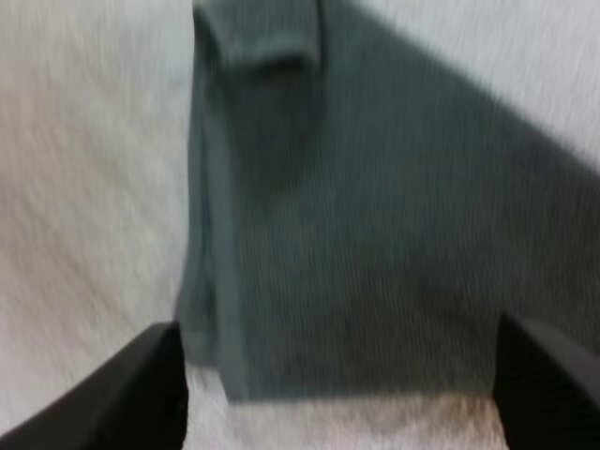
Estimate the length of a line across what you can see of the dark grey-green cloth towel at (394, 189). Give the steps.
Real span: about 17.4 cm
Edges: (394, 34), (396, 391)
Span in the image = sqrt((396 - 394)^2 + (391 - 34)^2) = 357 px
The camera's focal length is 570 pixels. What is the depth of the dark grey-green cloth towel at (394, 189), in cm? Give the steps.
Distance = focal length * real span / span in the image = 570 * 17.4 / 357 = 27.8 cm
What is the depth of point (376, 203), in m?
0.273
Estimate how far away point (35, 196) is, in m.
0.323
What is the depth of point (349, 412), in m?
0.259
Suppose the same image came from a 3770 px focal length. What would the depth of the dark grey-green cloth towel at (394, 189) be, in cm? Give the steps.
Distance = focal length * real span / span in the image = 3770 * 17.4 / 357 = 183.7 cm
